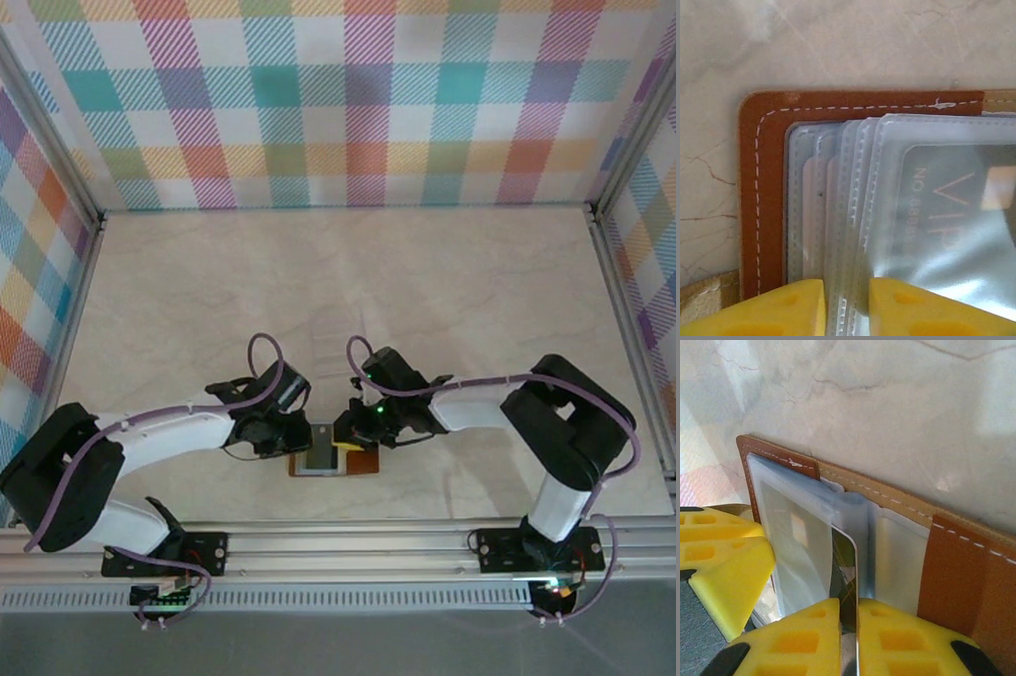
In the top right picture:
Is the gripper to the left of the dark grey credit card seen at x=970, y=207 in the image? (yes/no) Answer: yes
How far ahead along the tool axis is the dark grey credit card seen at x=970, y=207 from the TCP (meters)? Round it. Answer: 0.01 m
